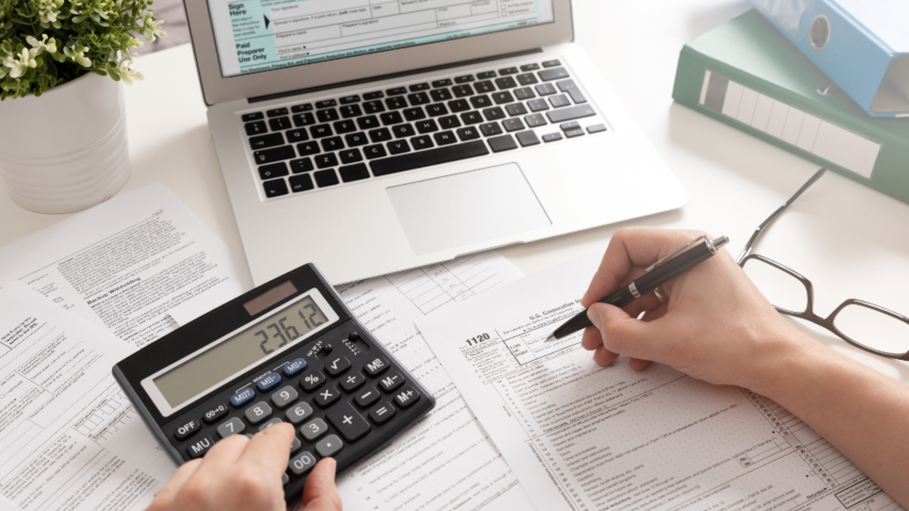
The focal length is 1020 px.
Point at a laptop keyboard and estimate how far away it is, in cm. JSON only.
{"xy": [413, 125], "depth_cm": 75.1}
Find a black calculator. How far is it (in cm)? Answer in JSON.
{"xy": [274, 378], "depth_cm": 57.9}
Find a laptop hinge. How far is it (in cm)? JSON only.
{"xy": [391, 76], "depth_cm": 78.9}
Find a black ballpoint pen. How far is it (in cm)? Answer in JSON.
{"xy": [649, 280], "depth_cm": 59.2}
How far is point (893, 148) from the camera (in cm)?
69.1
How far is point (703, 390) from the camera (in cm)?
59.6
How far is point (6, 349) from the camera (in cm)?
61.5
